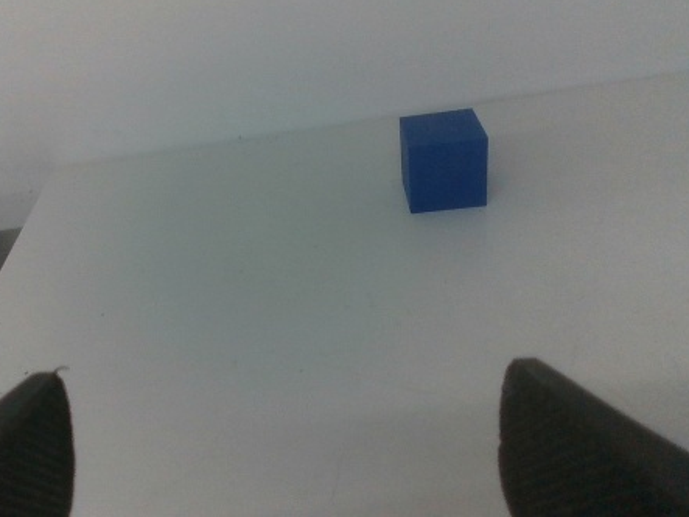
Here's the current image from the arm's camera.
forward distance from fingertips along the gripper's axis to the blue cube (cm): 33.6
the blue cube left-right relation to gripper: right
